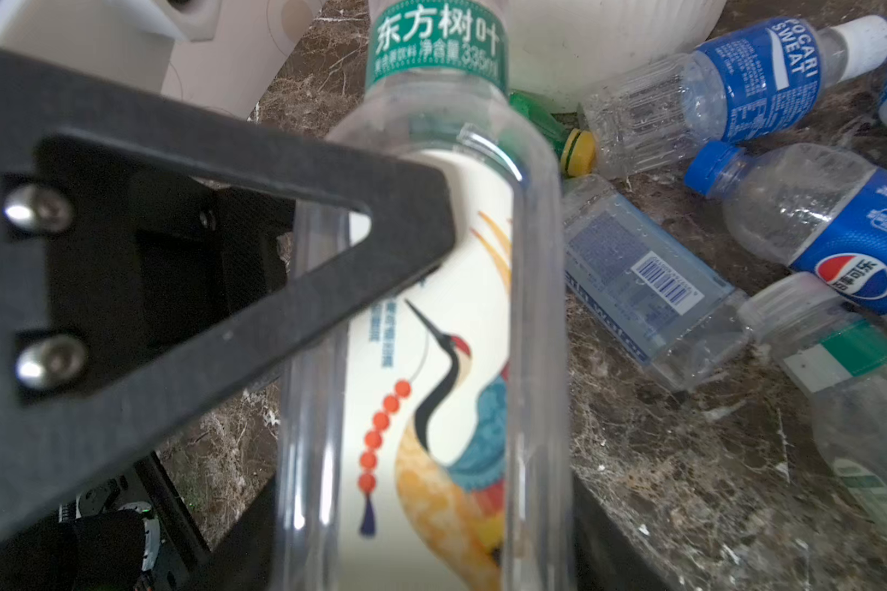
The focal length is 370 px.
Prompt: how far is the Pepsi bottle near (853, 242) away from the gripper tips
In cm, please. Return JSON.
Response: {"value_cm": 22.9}

Prompt: For a student exercise: find the displacement, in the gripper frame, from the fingertips to the tea bottle near (445, 287). In cm, please. Return JSON. Count left and down and forward as positive.
Response: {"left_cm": -0.5, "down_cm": -5.3, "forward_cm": -0.4}

